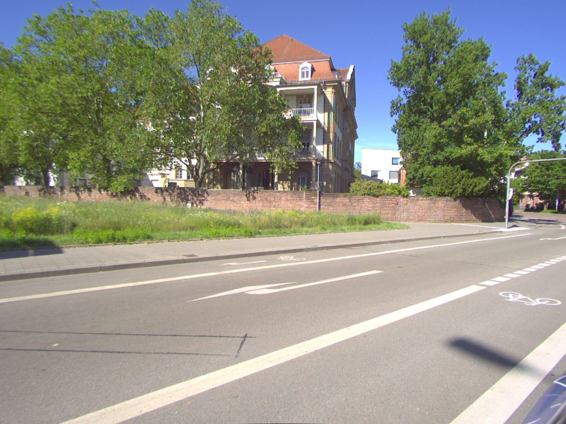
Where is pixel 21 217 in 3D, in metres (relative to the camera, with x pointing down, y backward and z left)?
(0.17, -10.80, 8.04)

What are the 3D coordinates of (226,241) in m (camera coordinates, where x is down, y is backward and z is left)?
(1.01, -12.69, 2.05)

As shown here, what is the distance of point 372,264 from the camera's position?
930cm

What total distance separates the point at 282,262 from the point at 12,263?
629cm

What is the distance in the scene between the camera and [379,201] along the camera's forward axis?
30.1m

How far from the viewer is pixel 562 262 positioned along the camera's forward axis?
9.99 meters

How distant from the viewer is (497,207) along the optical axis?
118 feet

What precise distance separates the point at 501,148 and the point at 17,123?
41.7 m

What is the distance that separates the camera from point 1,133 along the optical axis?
35025 millimetres

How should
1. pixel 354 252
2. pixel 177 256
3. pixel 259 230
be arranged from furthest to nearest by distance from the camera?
pixel 259 230, pixel 354 252, pixel 177 256

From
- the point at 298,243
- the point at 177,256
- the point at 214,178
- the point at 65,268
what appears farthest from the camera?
the point at 214,178

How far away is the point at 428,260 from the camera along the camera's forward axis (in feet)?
33.1

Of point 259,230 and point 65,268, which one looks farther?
point 259,230

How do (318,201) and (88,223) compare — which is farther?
(318,201)

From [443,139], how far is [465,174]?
8.27m

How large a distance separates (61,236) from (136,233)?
208 cm

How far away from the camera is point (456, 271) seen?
8.43 metres

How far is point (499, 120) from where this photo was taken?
34.5m

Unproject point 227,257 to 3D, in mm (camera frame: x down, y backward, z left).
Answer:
(1271, -10166, 1600)

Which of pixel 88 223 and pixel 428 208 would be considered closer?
pixel 88 223

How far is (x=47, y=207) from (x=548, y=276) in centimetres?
1509

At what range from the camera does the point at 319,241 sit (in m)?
13.6

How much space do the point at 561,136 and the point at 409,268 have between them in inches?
1219
